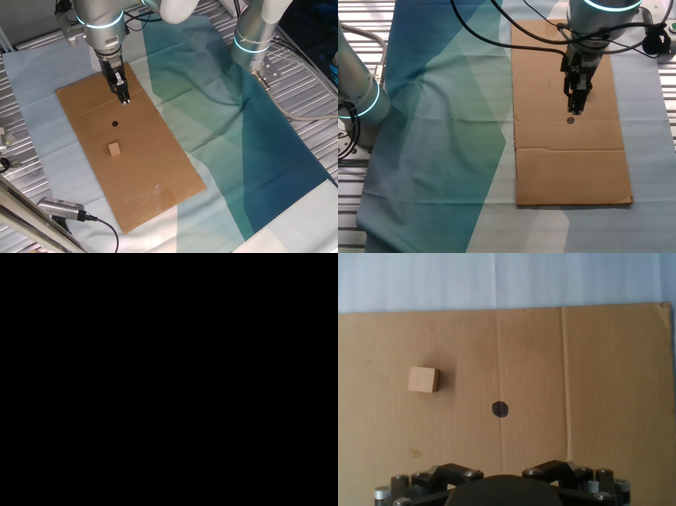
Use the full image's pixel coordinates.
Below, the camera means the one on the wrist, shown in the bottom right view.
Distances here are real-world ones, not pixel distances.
The straight-line distance between the point at (x=670, y=431) and the point at (x=450, y=442) is 286 millimetres.
Relative to the camera, the point at (x=670, y=431) sits at a depth of 417 millimetres.
In camera coordinates, the block @ (x=422, y=379) has a depth of 385 millimetres.
The z-distance from the camera to the point at (x=450, y=442) is 413 millimetres.
Measured from the camera, the point at (x=344, y=363) is 412 millimetres away.
In this image, the depth of the point at (x=560, y=287) is roughly 421 millimetres.
The distance from the camera to the point at (x=674, y=312) is 422 millimetres.
The estimated depth of the point at (x=601, y=273) from the camera is 422 millimetres.
